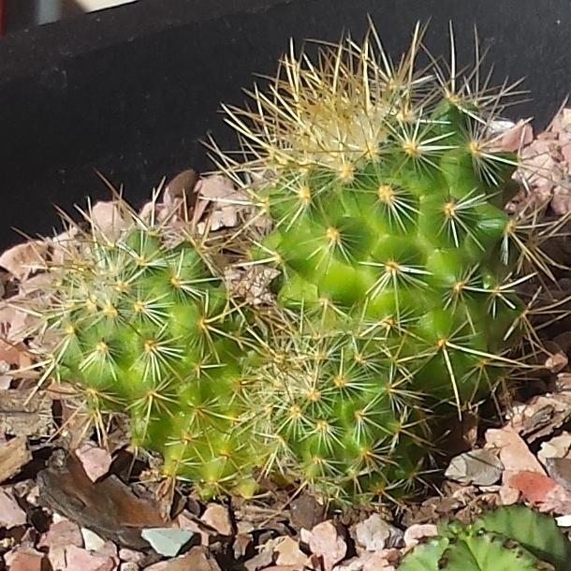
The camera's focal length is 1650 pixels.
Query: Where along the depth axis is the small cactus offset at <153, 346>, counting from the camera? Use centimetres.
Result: 27.2 centimetres.
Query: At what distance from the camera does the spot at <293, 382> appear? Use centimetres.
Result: 27.2 centimetres.
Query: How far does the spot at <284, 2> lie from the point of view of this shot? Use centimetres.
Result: 35.8 centimetres.
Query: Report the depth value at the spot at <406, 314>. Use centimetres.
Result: 26.7 centimetres.
